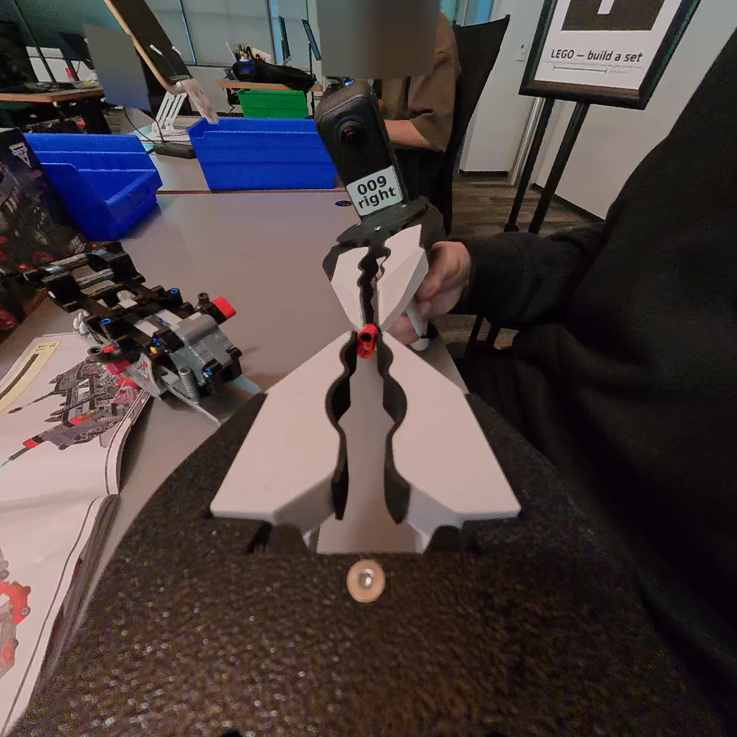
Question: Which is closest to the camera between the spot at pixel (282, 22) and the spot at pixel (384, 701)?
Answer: spot at pixel (384, 701)

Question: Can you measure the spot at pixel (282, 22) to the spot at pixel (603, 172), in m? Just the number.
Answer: 3.362

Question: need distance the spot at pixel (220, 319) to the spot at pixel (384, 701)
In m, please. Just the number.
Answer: 0.208

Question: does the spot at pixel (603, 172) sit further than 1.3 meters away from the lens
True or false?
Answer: true

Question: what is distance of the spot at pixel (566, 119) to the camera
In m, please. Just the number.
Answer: 2.928

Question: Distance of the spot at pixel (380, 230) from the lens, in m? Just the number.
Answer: 0.228

